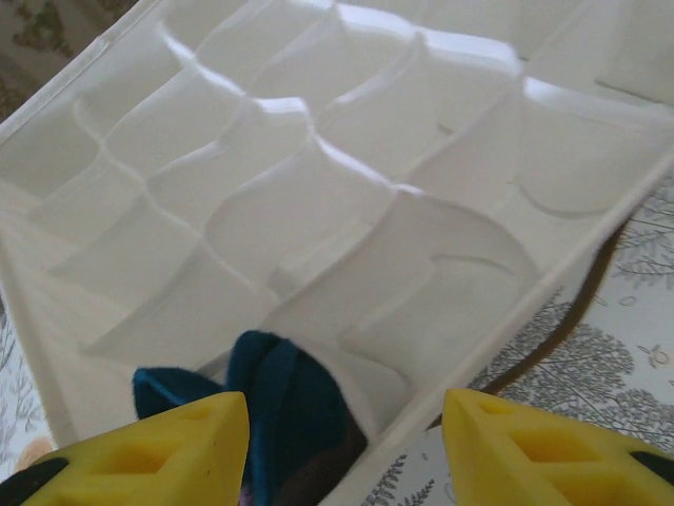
<question>Find the distance between the box @ (x=316, y=158) and the camera.</question>
<answer>About 20.1 cm</answer>
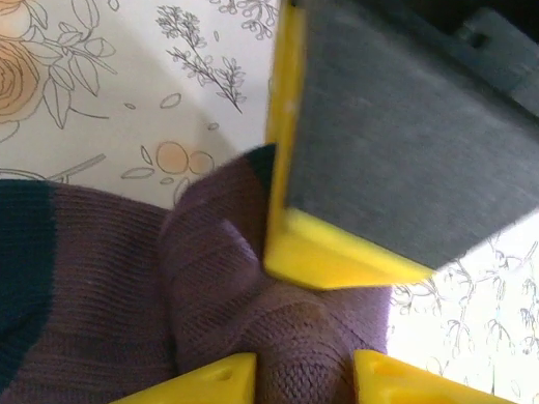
<question>Find the distance between the purple sock @ (x=250, y=287) and the camera.</question>
<answer>About 9.2 cm</answer>
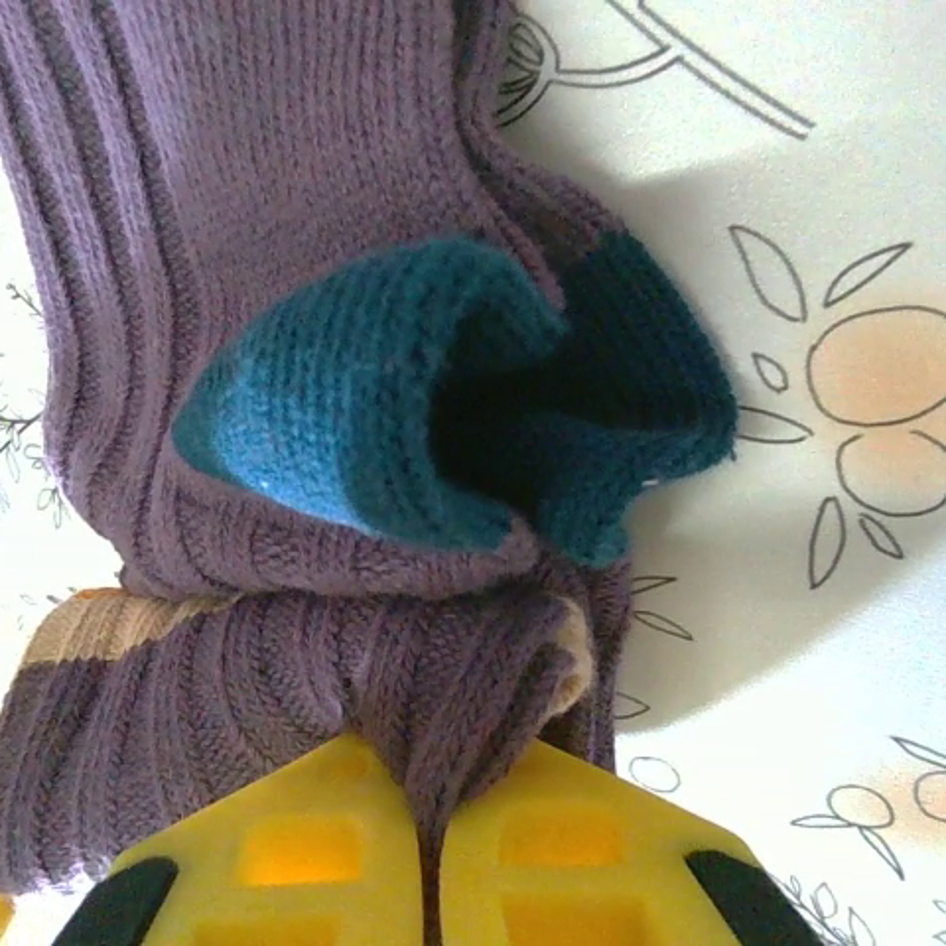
<question>Find the distance between the purple sock @ (x=274, y=259) and the camera.</question>
<answer>About 9.0 cm</answer>
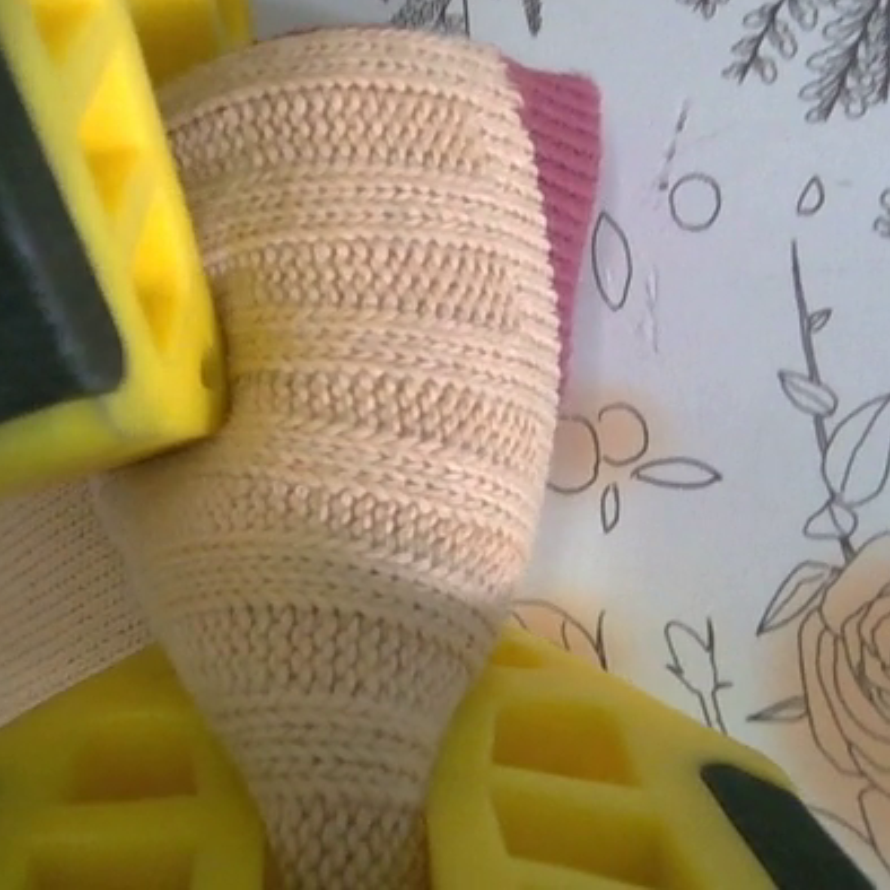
<question>Find the distance between the peach sock @ (x=378, y=326) and the camera.</question>
<answer>About 7.3 cm</answer>
